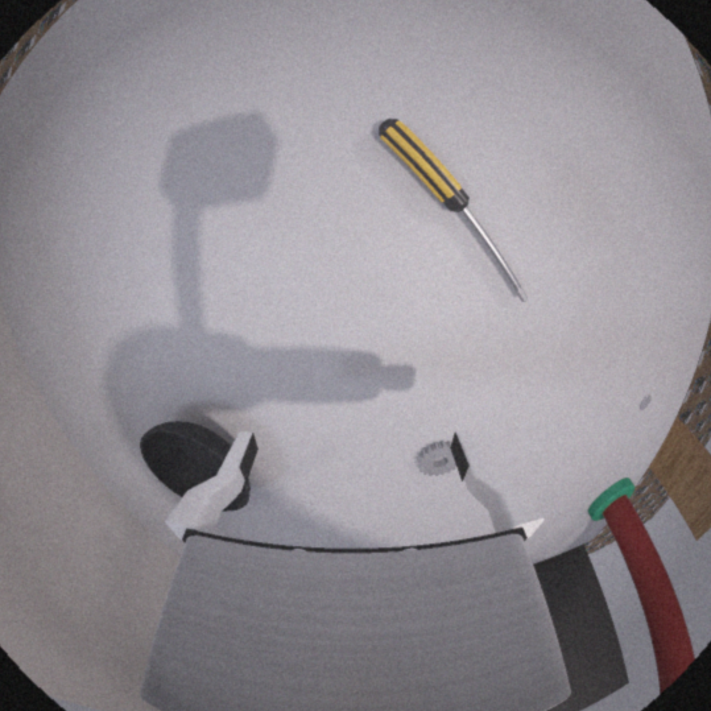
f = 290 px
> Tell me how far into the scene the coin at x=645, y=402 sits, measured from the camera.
About 19.9 centimetres.
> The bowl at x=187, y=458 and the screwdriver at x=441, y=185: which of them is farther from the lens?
Looks like the bowl.
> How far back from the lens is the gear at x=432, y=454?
The gear at x=432, y=454 sits about 21.5 centimetres away.
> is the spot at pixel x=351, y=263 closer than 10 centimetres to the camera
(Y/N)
N
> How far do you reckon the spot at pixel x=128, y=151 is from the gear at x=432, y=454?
I get 32.3 centimetres.
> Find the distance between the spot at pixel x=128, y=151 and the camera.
About 11.4 centimetres.
